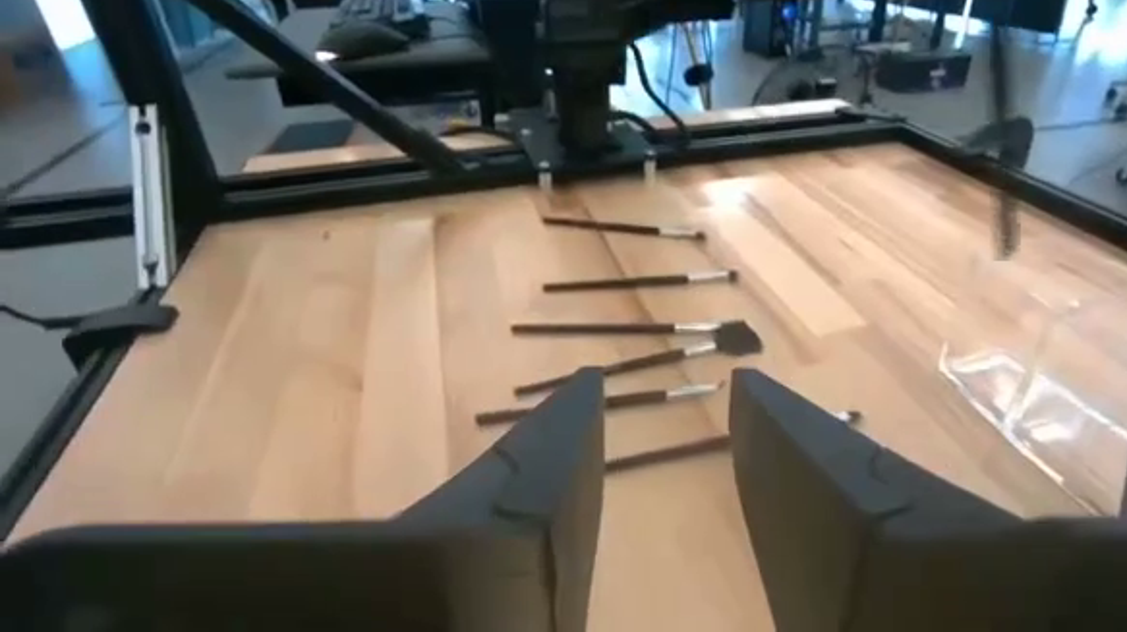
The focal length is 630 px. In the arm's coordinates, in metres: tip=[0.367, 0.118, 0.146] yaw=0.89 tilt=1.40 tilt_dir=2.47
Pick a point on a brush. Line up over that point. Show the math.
Brush: pixel (737, 341)
Spot straight below the gripper: below the picture
Offset right in the picture ≈ 0.060 m
Offset up in the picture ≈ 0.240 m
Picture right, in the arm's axes = (cos(yaw), sin(yaw)) = (cos(0.89), sin(0.89)) = (0.629, 0.777)
Picture up, in the arm's axes = (-sin(yaw), cos(yaw)) = (-0.777, 0.629)
Move = offset right × picture right + offset up × picture up = 0.060 × (0.629, 0.777) + 0.240 × (-0.777, 0.629) = (-0.149, 0.198) m
New position = tip + move = (0.367, 0.118) + (-0.149, 0.198) = (0.218, 0.316) m
Distance to move = √((-0.149)² + 0.198²) = 0.248 m
Already lined up (within 0.02 m)? 0.248 ≥ 0.02, so no
